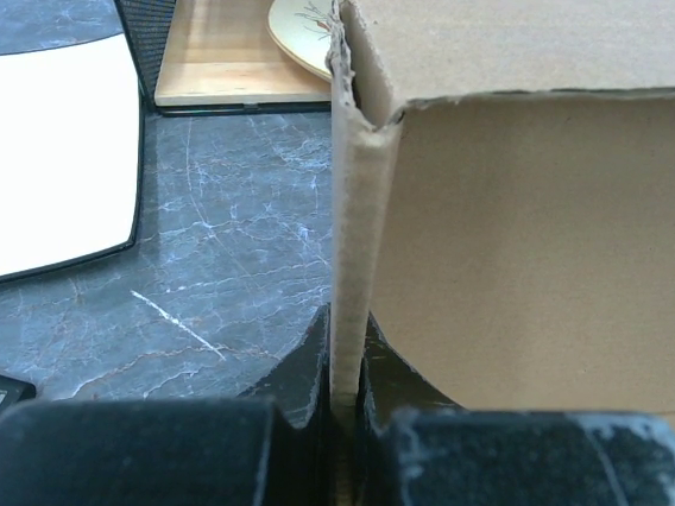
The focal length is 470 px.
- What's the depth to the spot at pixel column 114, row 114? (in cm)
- 31.4 cm or so.
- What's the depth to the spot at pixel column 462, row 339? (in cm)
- 16.9 cm or so.
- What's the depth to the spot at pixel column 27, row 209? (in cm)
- 26.2 cm or so.
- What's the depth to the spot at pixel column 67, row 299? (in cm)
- 24.8 cm or so.
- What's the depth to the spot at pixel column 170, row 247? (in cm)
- 27.1 cm or so.
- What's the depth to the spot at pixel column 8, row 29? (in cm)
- 40.3 cm or so.
